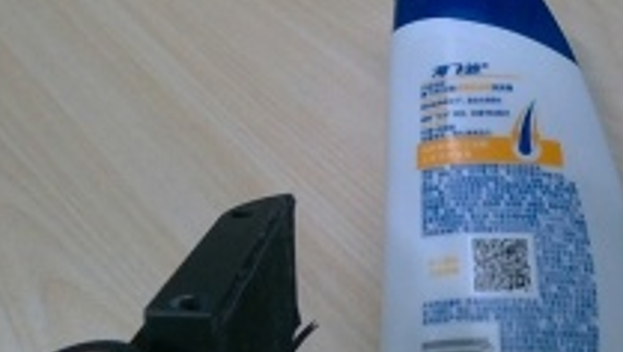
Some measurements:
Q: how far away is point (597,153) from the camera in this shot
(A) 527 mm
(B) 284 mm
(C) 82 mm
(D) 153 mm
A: D
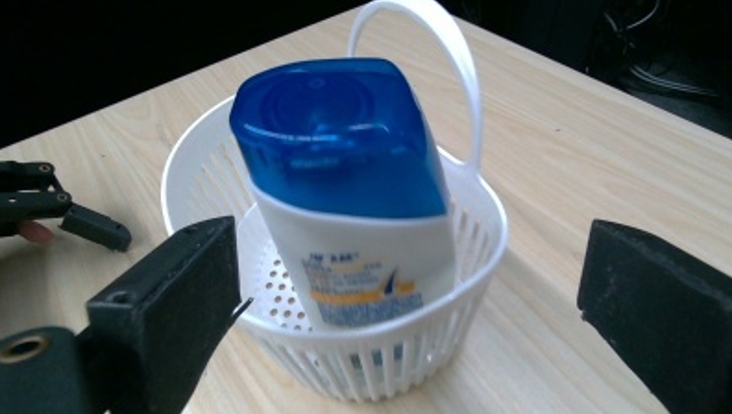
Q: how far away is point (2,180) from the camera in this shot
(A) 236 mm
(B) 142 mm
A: A
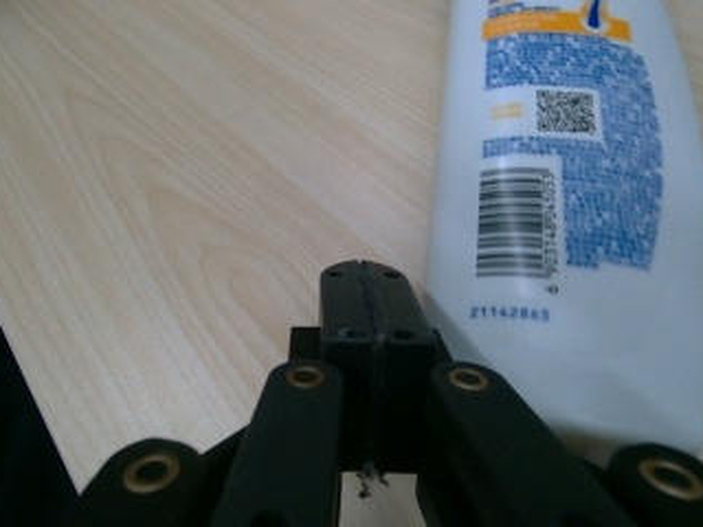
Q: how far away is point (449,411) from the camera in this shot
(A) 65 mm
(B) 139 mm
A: A
